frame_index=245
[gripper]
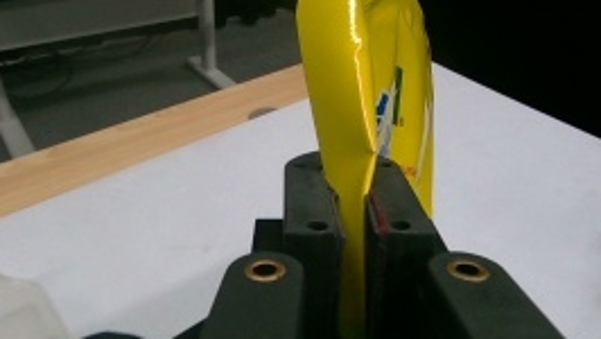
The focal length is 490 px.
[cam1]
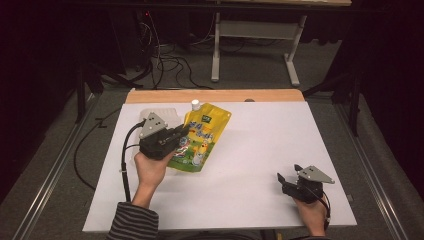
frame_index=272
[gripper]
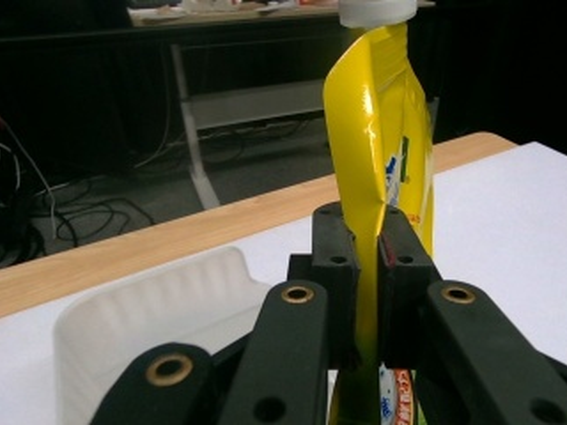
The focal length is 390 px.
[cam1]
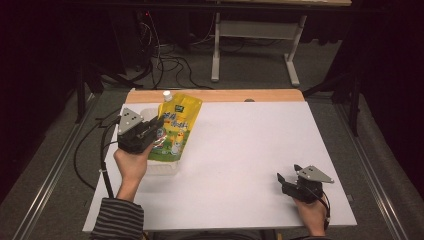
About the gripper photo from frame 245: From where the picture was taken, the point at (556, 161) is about 0.49 m away.
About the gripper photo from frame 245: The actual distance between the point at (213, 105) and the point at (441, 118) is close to 0.25 m.
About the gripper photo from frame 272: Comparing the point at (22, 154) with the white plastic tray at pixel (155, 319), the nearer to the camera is the white plastic tray at pixel (155, 319).
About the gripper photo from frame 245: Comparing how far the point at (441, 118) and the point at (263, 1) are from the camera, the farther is the point at (263, 1).
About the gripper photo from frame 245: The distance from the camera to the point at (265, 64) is 2.00 m.
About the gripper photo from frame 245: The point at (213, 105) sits 0.56 m from the camera.
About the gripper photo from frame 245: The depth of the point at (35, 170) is 0.44 m.
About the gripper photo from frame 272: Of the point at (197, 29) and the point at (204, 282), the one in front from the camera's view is the point at (204, 282).
